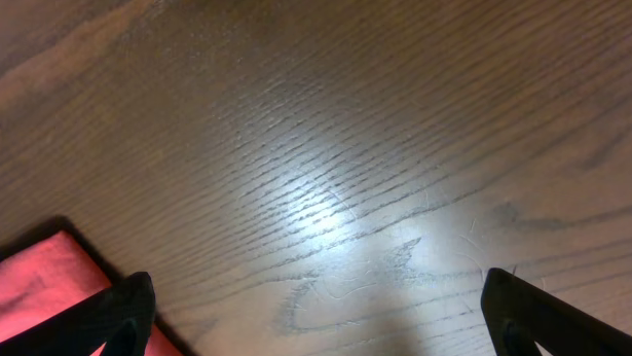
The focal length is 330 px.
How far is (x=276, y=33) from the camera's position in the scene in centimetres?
16.3

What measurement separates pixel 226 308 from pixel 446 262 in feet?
0.521

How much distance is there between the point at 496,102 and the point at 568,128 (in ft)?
0.140

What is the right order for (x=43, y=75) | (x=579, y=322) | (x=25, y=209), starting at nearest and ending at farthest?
1. (x=579, y=322)
2. (x=43, y=75)
3. (x=25, y=209)

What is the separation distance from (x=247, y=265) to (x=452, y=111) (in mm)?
160

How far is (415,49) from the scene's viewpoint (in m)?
0.163

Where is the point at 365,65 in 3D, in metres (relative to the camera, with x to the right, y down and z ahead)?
(0.025, -0.057, 0.167)

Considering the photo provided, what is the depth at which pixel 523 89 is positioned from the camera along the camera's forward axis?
16.8 centimetres

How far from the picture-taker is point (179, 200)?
207 mm

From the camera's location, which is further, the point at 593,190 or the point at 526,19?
the point at 593,190

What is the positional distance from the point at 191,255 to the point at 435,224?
0.161m

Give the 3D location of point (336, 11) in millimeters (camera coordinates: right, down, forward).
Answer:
(10, -79, 157)

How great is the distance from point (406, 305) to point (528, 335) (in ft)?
0.558

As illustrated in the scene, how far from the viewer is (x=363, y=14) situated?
0.157 metres

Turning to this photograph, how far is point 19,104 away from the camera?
0.185 m

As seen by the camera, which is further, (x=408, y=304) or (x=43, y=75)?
(x=408, y=304)

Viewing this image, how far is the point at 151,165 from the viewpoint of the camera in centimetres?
19.7

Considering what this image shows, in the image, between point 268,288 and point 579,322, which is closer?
point 579,322

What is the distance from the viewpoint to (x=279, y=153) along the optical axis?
19.0 centimetres

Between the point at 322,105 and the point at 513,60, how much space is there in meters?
0.097

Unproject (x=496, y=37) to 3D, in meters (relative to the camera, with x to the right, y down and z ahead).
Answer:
(0.087, -0.067, 0.159)

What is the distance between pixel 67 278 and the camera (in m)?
0.223

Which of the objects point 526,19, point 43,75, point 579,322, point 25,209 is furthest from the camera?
point 25,209
